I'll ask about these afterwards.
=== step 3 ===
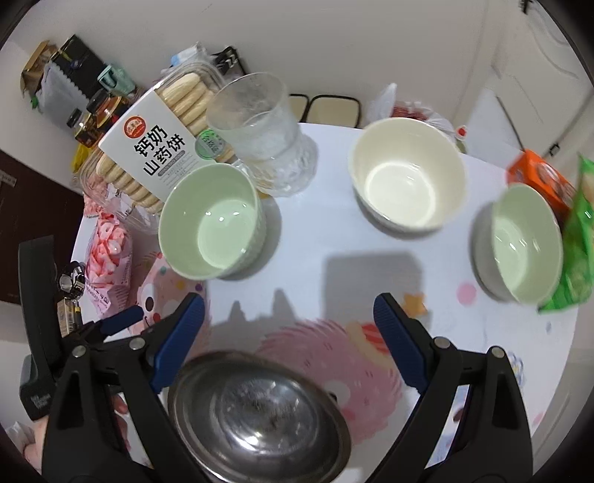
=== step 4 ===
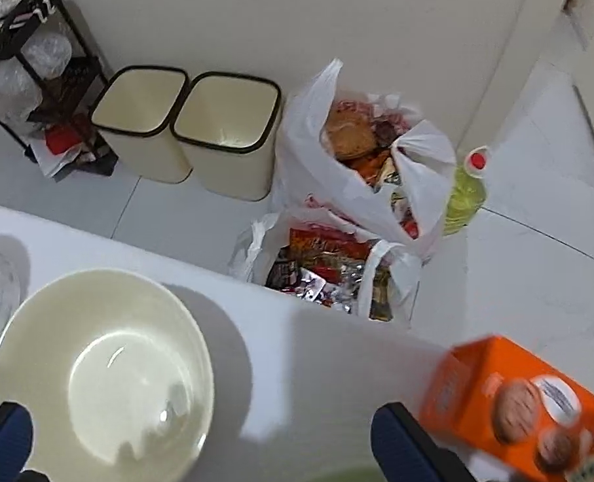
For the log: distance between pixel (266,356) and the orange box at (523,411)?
The actual distance between pixel (266,356) and the orange box at (523,411) is close to 0.134 m.
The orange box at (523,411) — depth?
The orange box at (523,411) sits 0.144 m from the camera.
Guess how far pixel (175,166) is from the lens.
From the look of it, pixel (175,166) is 0.969 m from the camera.
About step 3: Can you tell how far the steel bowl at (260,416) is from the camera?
The distance from the camera to the steel bowl at (260,416) is 0.189 m.
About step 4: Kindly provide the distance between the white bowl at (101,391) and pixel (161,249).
The distance from the white bowl at (101,391) to pixel (161,249) is 0.835 m.
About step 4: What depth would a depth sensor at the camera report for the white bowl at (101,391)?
The estimated depth of the white bowl at (101,391) from the camera is 0.197 m.
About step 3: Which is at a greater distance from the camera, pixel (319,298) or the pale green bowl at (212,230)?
Comparing the pale green bowl at (212,230) and pixel (319,298), the more distant object is the pale green bowl at (212,230).
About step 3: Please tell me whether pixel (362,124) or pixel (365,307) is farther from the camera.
Comparing pixel (362,124) with pixel (365,307), the object at greater depth is pixel (362,124).
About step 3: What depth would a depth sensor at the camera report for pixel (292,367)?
Seen from the camera, pixel (292,367) lies at a depth of 0.202 m.
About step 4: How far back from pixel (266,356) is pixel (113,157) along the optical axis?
Seen from the camera, pixel (113,157) lies further off than pixel (266,356) by about 0.855 m.
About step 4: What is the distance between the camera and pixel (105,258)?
The distance between the lens and pixel (105,258) is 0.230 m.
